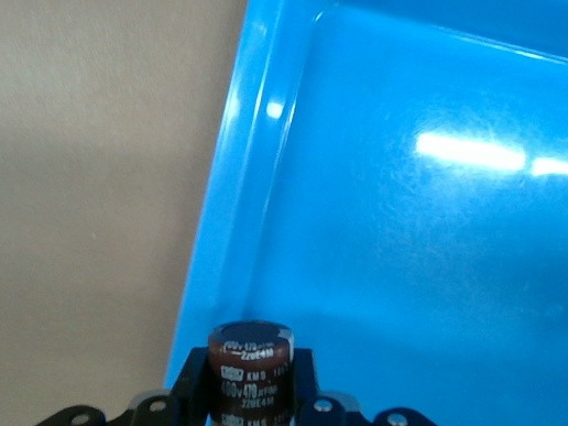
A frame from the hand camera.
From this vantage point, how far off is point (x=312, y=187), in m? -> Its depth is about 0.194 m.
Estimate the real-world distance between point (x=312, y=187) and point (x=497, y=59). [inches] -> Around 3.8 in, point to point.
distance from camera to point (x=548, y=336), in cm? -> About 20.0 cm from the camera.
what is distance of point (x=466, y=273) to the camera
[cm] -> Maybe 19.8 cm.
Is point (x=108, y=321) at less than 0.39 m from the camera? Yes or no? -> yes
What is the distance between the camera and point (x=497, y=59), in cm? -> About 18.8 cm from the camera.
